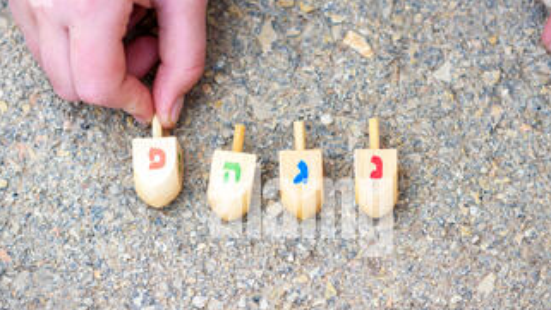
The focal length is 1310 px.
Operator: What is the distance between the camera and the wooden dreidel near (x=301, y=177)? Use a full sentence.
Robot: The wooden dreidel near (x=301, y=177) has a depth from the camera of 43.5 cm.
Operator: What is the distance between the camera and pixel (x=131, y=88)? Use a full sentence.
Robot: Pixel (x=131, y=88) has a depth from the camera of 43.4 cm.
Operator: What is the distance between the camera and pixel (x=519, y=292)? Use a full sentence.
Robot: Pixel (x=519, y=292) has a depth from the camera of 43.4 cm.
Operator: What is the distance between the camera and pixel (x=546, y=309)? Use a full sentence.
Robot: Pixel (x=546, y=309) has a depth from the camera of 43.2 cm.
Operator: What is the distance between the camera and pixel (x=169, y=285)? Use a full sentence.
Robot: Pixel (x=169, y=285) has a depth from the camera of 43.5 cm.
